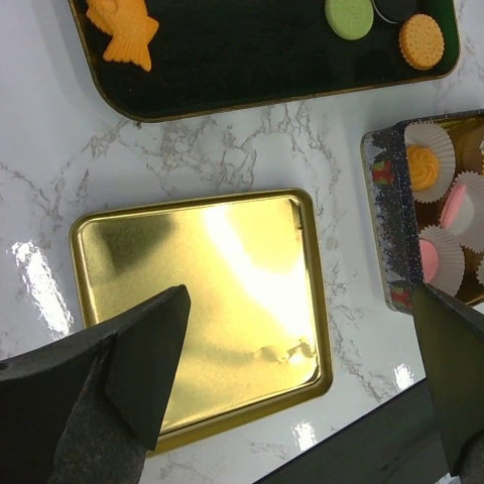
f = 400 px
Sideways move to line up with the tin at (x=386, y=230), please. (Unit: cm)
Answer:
Right: 7.5 centimetres
